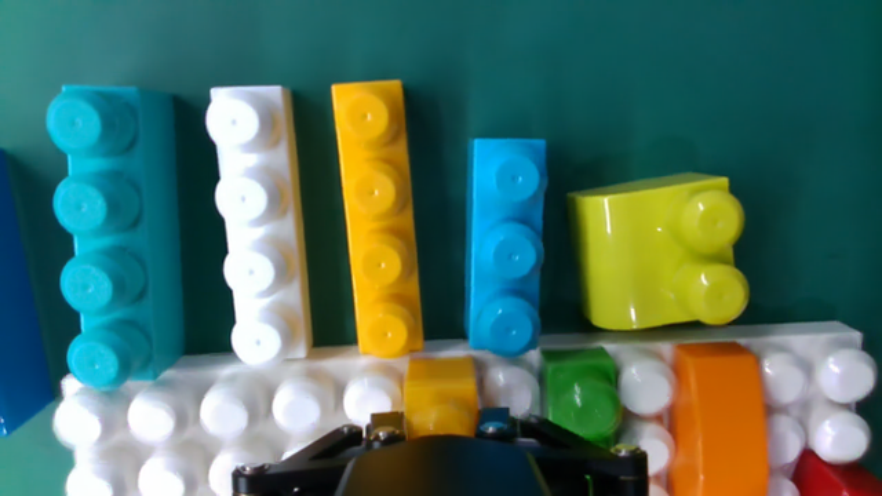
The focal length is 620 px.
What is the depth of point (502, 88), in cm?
30.1
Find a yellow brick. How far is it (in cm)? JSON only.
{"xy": [368, 102], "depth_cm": 26.2}
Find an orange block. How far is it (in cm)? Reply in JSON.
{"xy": [718, 411], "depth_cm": 27.9}
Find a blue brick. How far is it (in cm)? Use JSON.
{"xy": [506, 171], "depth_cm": 25.1}
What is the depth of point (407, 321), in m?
0.28
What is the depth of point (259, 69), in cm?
29.5
